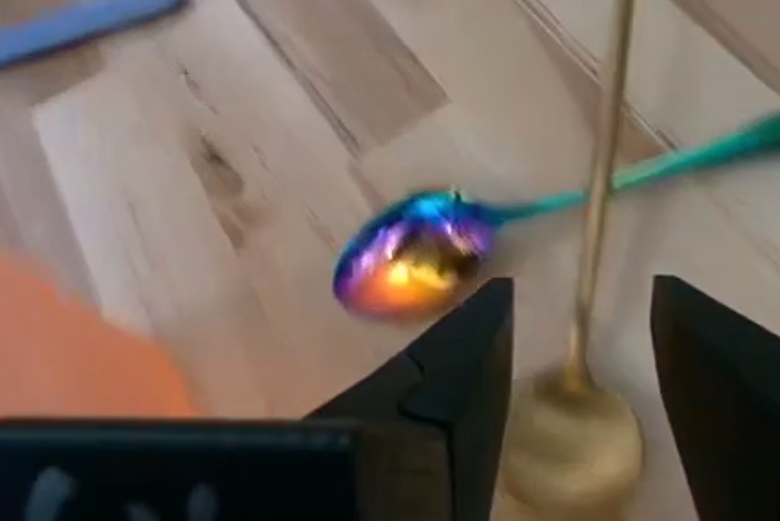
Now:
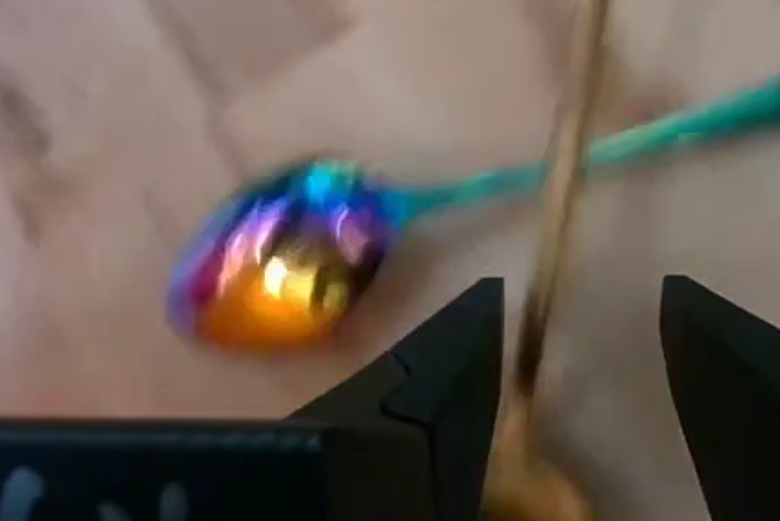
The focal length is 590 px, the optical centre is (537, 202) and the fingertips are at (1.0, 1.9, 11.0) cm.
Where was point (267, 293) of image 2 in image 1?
[399, 280]
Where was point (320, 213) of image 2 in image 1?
[431, 227]
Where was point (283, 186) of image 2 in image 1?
[403, 211]
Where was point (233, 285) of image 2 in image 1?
[376, 275]
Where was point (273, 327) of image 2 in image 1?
[404, 303]
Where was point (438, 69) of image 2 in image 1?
[507, 129]
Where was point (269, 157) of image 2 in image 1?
[394, 190]
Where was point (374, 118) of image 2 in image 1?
[465, 163]
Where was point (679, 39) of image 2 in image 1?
[675, 99]
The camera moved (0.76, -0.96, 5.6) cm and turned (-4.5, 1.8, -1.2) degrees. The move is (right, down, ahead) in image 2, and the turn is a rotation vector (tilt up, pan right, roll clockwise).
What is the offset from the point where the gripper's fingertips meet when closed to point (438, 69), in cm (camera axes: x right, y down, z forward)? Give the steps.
Match in image 1: (507, 129)
Lens distortion: small
Without the rotation = (507, 129) rotated by (4.5, -1.8, 1.2) degrees = (490, 80)
Disparity in x = 490 − 438 = 52 px
Pixels from centre = 490 − 537 = -47 px
Depth = (focal length × move right − pixels from centre × move ahead) ÷ disparity = (590 × 0.76 − (-47) × 5.6) ÷ 52 = (448.4 − (-263.2)) ÷ 52 = 711.6 ÷ 52 = 13.7 cm
Right of the camera = (x − centre x) × depth ÷ focal length = (438 − 537) × 13.7 ÷ 590 = -2.3 cm
Down from the camera = (y − centre y) × depth ÷ focal length = (69 − 202) × 13.7 ÷ 590 = -3.1 cm
Offset = (right, down, depth) − fingertips = (-2.3, -3.1, 13.7) − (1.0, 1.9, 11.0) = (-3.3, -5.0, 2.7) cm
Between the fingers? no
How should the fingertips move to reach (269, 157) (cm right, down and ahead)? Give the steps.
Match in image 1: (394, 190)
Lens distortion: small
Without the rotation = (394, 190) rotated by (4.5, -1.8, 1.2) degrees = (374, 140)
Disparity in x = 374 − 269 = 105 px
Pixels from centre = 374 − 537 = -163 px
Depth = (focal length × move right − pixels from centre × move ahead) ÷ disparity = (590 × 0.76 − (-163) × 5.6) ÷ 105 = (448.4 − (-912.8)) ÷ 105 = 1361.2 ÷ 105 = 13.0 cm
Right of the camera = (x − centre x) × depth ÷ focal length = (269 − 537) × 13.0 ÷ 590 = -5.9 cm
Down from the camera = (y − centre y) × depth ÷ focal length = (157 − 202) × 13.0 ÷ 590 = -1.0 cm
Offset = (right, down, depth) − fingertips = (-5.9, -1.0, 13.0) − (1.0, 1.9, 11.0) = (-6.9, -2.9, 2.0) cm
Between the fingers? no
